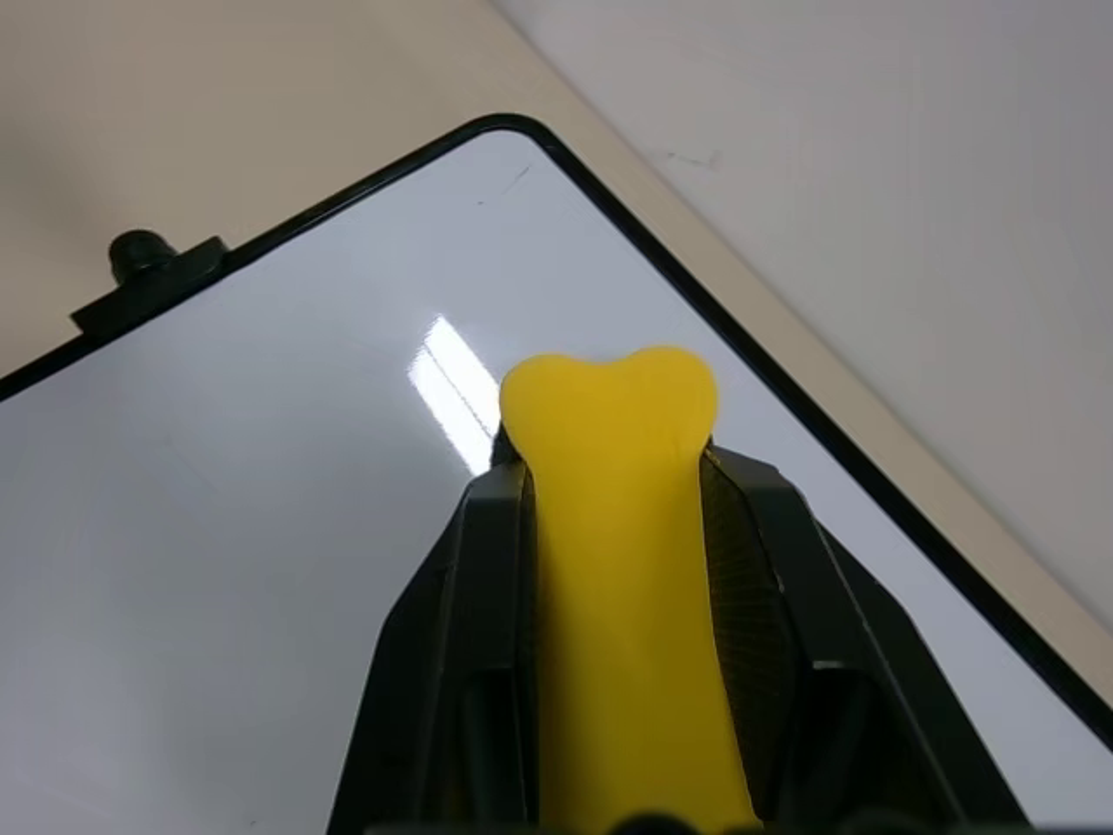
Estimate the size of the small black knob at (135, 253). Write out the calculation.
Physical size ≈ 1.1 cm
Edges: (112, 265), (162, 240)
Apparent size = √((162 − 112)² + (265 − 240)²) = 56 px
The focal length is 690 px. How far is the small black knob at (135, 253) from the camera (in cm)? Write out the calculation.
Distance = focal length × physical size ÷ apparent size = 690 × 1.1 ÷ 56 = 13.6 cm
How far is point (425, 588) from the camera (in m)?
0.072
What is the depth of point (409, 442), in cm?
12.7
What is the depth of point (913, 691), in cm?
6.1
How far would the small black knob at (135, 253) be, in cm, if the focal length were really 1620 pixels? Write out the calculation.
Distance = focal length × physical size ÷ apparent size = 1620 × 1.1 ÷ 56 = 31.8 cm
